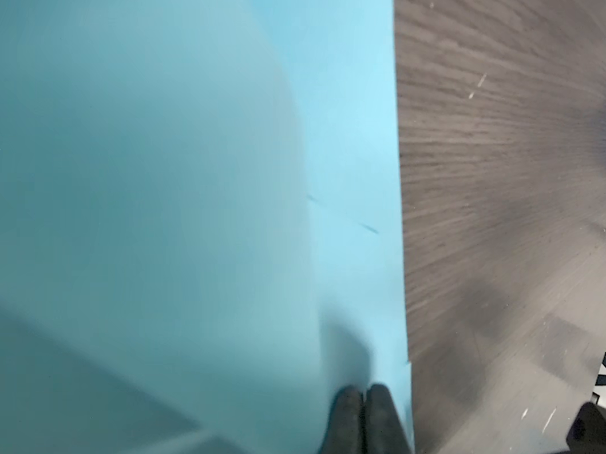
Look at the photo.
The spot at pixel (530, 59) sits 111 mm from the camera.
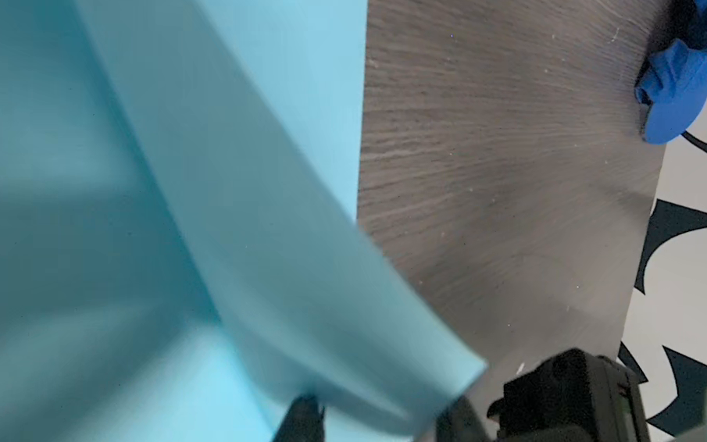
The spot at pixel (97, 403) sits 97 mm from the camera.
